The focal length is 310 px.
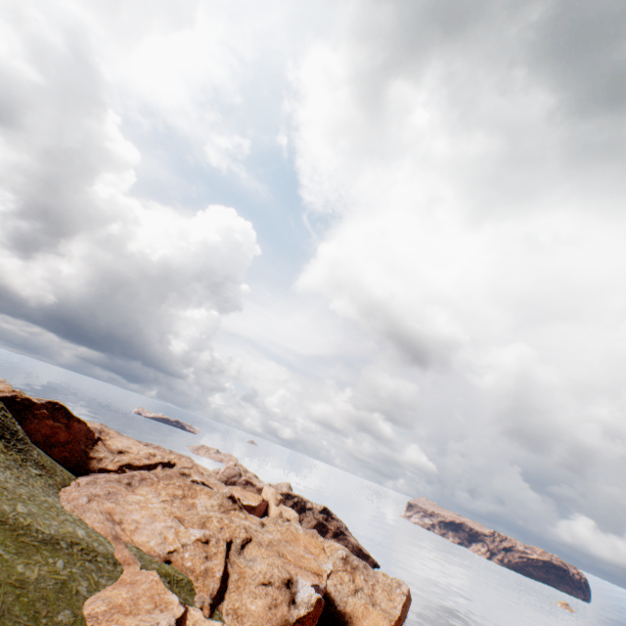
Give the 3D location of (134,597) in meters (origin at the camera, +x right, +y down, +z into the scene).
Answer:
(-12.06, 19.19, 21.14)

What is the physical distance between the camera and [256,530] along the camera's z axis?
4938 cm

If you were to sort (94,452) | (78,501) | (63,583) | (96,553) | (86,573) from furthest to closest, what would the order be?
(94,452)
(78,501)
(96,553)
(86,573)
(63,583)

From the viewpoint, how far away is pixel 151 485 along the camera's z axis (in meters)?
51.7

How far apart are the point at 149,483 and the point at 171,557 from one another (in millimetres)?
21743

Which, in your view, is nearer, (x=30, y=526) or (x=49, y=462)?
(x=30, y=526)

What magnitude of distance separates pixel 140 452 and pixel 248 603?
53767 mm

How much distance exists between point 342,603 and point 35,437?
5650 cm

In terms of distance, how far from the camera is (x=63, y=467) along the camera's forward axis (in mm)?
47125

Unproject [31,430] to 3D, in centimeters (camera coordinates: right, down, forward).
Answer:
(-4284, 1796, 4769)

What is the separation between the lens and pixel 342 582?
192 ft

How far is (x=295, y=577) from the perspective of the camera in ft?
120

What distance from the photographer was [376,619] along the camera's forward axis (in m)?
49.7

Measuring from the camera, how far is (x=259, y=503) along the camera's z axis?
76312mm

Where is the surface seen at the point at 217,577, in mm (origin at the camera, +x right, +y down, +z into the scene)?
(-10007, 27763, 32844)

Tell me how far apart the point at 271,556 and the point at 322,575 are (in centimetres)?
835

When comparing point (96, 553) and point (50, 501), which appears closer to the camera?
point (96, 553)

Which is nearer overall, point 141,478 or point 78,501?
point 78,501

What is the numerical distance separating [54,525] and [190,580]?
46.9 feet

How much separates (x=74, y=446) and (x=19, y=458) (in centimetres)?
2035

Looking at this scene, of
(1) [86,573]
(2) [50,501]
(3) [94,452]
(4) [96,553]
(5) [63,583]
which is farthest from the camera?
(3) [94,452]

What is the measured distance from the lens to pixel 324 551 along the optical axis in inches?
2007

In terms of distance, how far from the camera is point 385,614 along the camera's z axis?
50.7m
